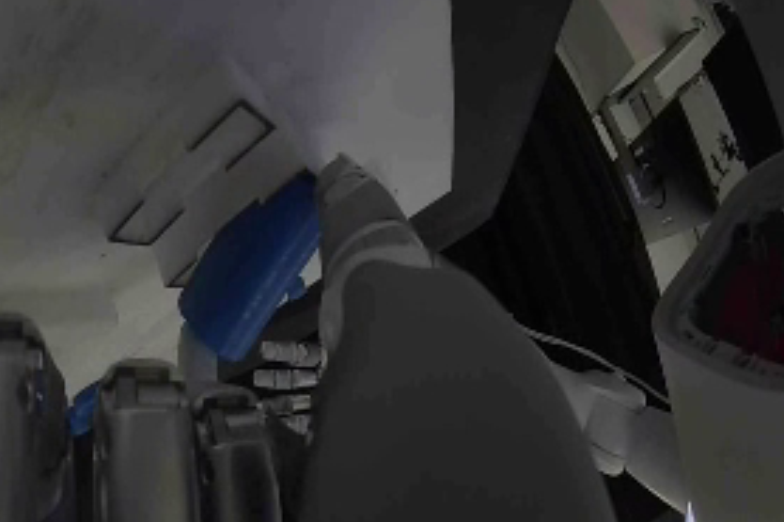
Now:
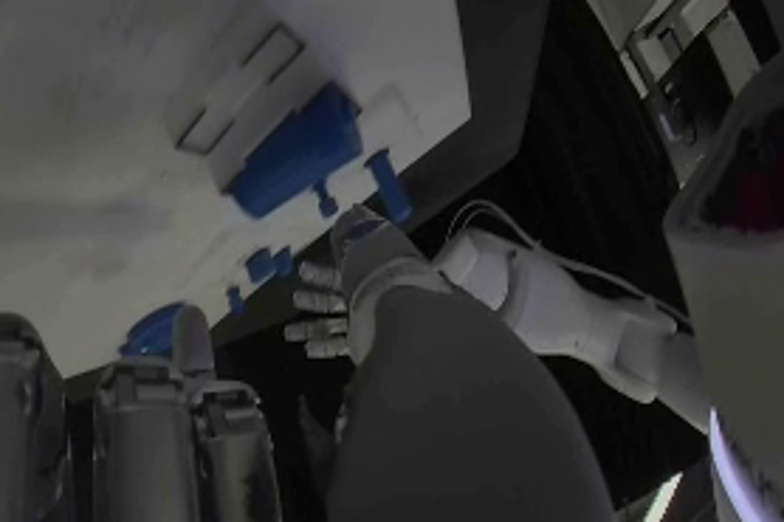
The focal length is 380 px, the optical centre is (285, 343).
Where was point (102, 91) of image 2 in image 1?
[13, 176]
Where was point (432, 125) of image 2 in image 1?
[410, 200]
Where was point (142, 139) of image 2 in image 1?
[70, 228]
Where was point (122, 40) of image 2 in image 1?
[32, 115]
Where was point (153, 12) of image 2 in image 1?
[71, 78]
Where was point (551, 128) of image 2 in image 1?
[521, 188]
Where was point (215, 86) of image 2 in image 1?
[155, 173]
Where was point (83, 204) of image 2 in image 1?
[4, 298]
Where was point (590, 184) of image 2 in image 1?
[560, 244]
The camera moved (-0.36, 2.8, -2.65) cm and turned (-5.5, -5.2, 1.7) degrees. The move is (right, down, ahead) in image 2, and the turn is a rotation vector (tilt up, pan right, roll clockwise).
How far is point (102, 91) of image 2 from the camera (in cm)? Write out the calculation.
Match in image 1: (13, 176)
Lens distortion: too large to triangulate
Depth: about 11.3 cm
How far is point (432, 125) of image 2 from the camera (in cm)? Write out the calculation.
Match in image 1: (410, 200)
Lens distortion: too large to triangulate
Depth: about 29.0 cm
